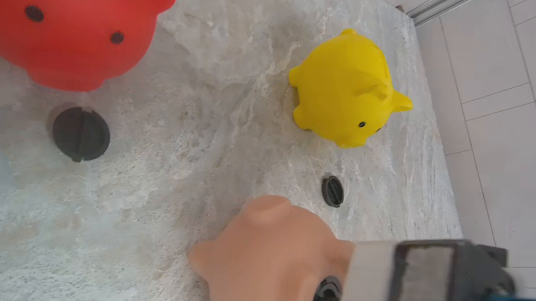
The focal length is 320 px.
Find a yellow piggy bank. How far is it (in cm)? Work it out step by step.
Position in the image: (342, 81)
Endpoints: (311, 52), (373, 133)
Size in the image = √((373 − 311)² + (133 − 52)²) = 102 px
Actual size ≈ 10.6 cm
Distance = focal length × actual size ÷ size in the image = 320 × 10.6 ÷ 102 = 33.3 cm
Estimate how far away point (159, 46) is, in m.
0.277
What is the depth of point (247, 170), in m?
0.314
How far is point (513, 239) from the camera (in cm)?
65.9
